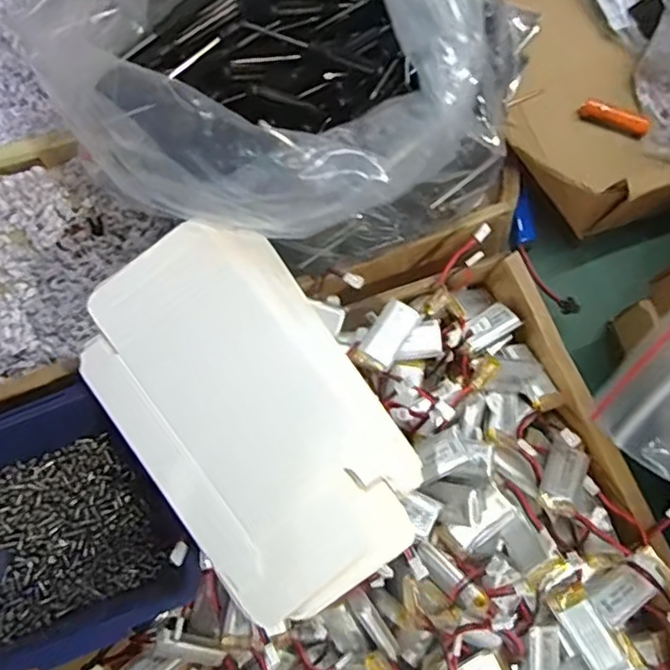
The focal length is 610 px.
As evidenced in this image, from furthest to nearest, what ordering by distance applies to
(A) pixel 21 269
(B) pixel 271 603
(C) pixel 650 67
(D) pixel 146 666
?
(C) pixel 650 67
(A) pixel 21 269
(D) pixel 146 666
(B) pixel 271 603

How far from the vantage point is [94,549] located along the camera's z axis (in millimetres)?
344

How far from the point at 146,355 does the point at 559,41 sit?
1.259ft

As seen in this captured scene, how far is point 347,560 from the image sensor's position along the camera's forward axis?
26.1 centimetres

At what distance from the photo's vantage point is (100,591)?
33.0cm

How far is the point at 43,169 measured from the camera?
40.5cm

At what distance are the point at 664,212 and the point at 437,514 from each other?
11.01 inches

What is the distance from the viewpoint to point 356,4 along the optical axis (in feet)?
1.20

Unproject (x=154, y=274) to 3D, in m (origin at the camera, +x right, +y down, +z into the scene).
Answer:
(-0.087, -0.029, 0.293)

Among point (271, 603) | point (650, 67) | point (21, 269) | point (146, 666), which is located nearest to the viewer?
point (271, 603)

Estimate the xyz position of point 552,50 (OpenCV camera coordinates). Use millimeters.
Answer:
(162, -212, 452)

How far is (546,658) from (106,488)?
25.6 centimetres

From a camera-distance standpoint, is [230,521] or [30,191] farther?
[30,191]

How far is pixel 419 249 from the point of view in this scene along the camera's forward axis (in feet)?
1.19

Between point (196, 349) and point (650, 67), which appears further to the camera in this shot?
point (650, 67)

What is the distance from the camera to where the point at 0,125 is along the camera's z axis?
41.3 cm

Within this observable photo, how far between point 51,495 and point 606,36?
50.3cm

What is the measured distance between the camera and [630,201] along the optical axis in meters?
0.37

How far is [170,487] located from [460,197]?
8.37 inches

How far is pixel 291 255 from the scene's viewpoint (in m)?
0.33

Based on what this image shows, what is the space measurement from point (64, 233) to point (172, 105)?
0.532 feet

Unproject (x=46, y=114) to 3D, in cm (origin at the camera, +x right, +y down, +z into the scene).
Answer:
(-19.7, -15.0, 41.4)
